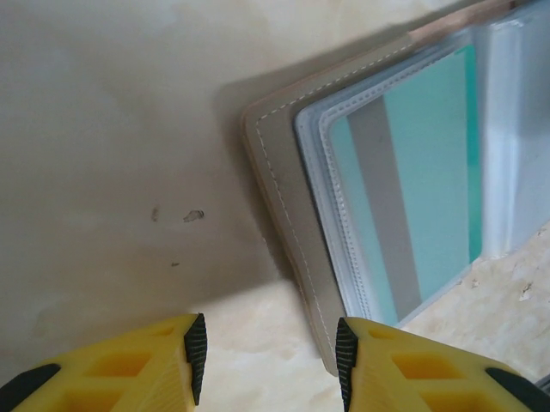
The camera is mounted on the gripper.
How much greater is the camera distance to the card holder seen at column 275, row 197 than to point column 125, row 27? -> 2.3 cm
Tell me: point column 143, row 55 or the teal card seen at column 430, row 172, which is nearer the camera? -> point column 143, row 55
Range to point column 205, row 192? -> 8.6 cm
